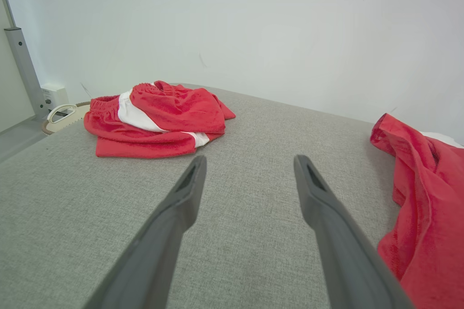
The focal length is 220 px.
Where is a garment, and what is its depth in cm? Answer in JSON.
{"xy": [154, 122], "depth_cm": 25.9}
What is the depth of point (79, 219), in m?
0.189
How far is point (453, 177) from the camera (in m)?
0.240
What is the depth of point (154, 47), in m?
0.630
